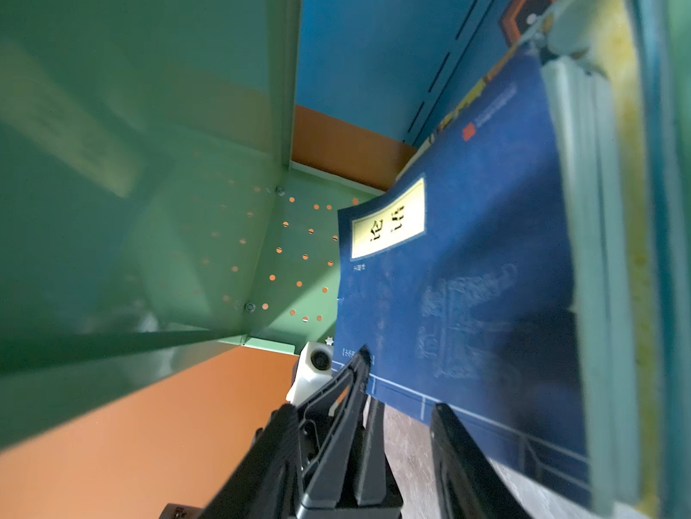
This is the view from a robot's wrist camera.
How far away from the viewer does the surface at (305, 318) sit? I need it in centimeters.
That's 32cm.
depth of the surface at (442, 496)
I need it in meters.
Around 0.08m.
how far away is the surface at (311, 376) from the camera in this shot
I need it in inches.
Its depth is about 11in.
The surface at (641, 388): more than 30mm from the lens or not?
Yes
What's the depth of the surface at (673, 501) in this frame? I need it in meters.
Somewhere near 0.07m.
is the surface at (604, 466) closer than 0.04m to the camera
No
